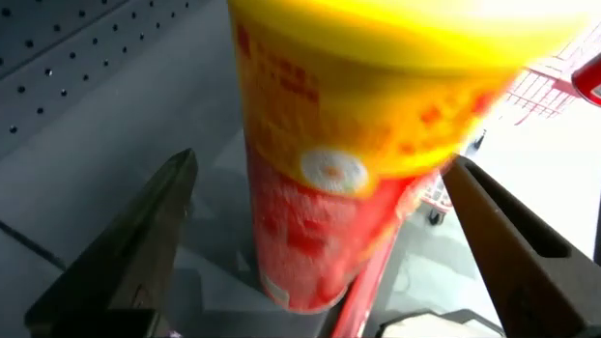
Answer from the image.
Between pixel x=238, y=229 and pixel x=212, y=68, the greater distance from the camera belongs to pixel x=212, y=68.
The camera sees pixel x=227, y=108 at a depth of thirty-one centimetres.
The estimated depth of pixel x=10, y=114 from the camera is twenty-five centimetres.
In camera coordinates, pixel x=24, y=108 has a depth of twenty-six centimetres.
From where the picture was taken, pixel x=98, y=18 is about twenty-nine centimetres away.
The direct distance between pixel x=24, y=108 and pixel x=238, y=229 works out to twenty-one centimetres.
